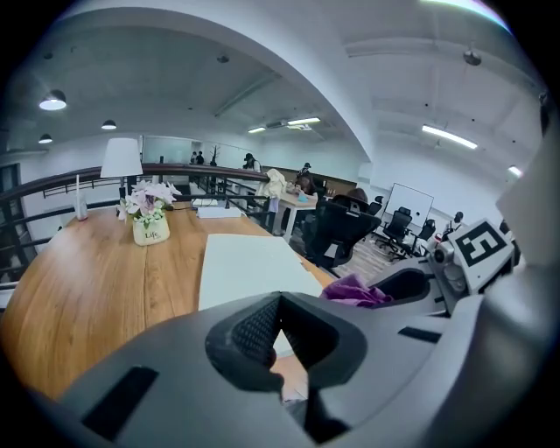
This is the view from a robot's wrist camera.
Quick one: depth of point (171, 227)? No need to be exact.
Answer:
45 centimeters.
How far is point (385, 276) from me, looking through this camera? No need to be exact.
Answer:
15 centimeters.
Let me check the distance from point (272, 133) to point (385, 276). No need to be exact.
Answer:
657 centimeters.
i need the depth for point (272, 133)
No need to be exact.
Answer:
518 centimeters.
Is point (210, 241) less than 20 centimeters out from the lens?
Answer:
No.
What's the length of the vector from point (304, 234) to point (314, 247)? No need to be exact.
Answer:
25 centimeters.
